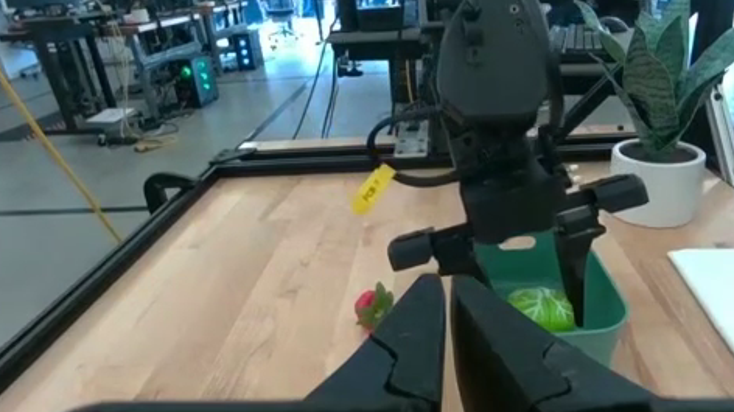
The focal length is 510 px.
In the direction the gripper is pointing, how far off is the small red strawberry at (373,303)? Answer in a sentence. For the fingertips to be even with the small red strawberry at (373,303), the arm must advance 10.9in.
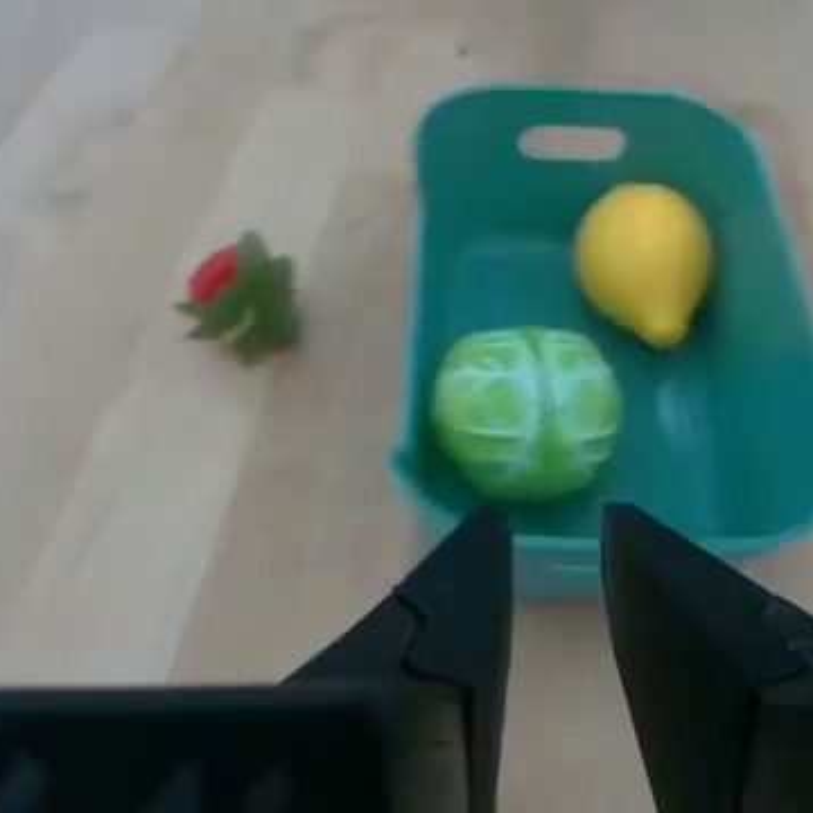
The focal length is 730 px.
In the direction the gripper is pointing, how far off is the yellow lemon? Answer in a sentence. For the fingertips to be even with the yellow lemon, the arm must advance 5.3in.
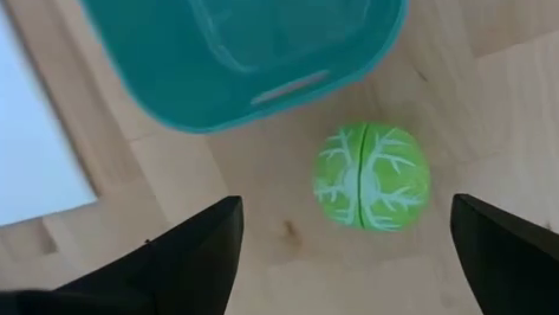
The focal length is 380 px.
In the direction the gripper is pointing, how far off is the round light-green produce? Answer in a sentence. For the fingertips to be even with the round light-green produce, the arm must advance 1.6in.
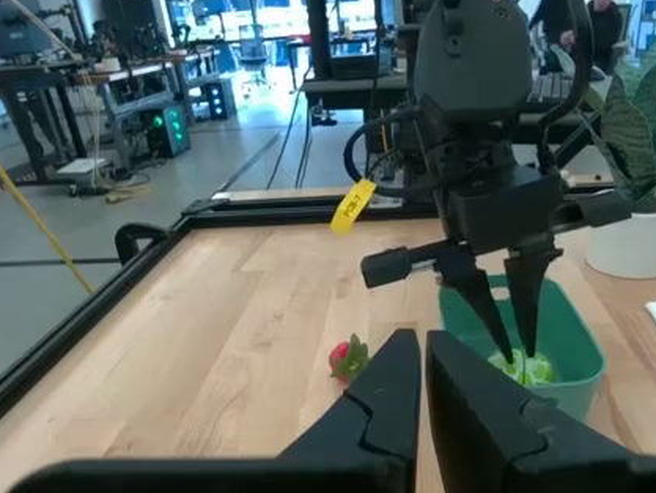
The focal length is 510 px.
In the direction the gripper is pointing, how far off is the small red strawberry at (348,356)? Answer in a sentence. For the fingertips to be even with the small red strawberry at (348,356), the arm must advance 10.9in.
